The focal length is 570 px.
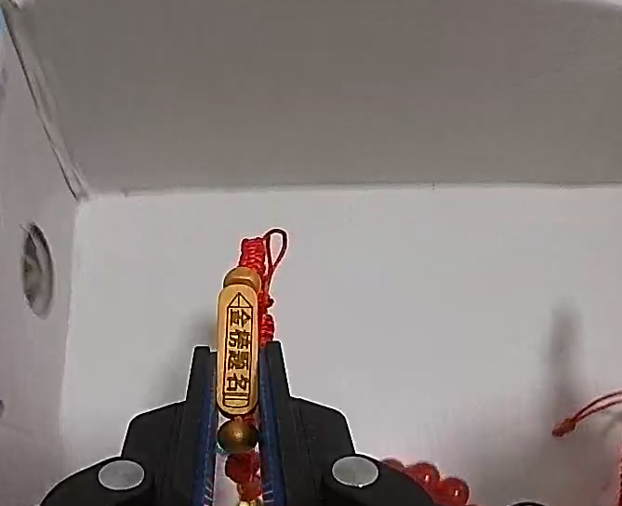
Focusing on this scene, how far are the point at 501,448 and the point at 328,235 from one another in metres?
0.12

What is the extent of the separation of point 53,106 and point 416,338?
17.1cm

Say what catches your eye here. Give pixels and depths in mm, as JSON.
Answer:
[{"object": "gold inscribed bar charm", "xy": [239, 355], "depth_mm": 113}]

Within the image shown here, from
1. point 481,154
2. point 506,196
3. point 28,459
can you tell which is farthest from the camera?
point 506,196

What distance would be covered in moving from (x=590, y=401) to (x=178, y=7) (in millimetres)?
232

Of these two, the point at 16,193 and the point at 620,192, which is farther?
the point at 620,192

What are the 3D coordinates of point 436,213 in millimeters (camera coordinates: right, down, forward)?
(60, -18, 266)

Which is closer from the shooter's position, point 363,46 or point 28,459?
point 28,459

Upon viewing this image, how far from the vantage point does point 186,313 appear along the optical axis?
227mm

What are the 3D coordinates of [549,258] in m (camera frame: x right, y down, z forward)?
(0.117, 0.003, 0.265)

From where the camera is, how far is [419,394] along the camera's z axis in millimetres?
226

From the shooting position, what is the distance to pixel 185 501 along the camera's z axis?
0.07 metres

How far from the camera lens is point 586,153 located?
26.2cm

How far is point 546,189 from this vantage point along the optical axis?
0.933 feet

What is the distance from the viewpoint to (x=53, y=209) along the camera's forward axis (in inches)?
8.31

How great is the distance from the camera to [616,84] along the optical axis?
219mm

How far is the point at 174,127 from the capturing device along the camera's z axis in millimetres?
214

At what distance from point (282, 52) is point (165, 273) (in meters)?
0.10
